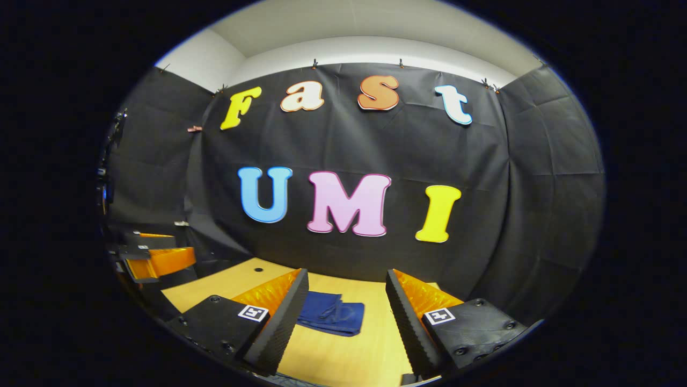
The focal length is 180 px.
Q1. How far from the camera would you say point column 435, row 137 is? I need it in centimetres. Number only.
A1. 65.3

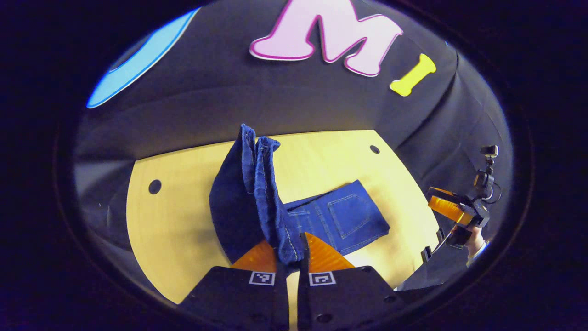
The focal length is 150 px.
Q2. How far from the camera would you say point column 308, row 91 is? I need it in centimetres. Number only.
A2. 27.5

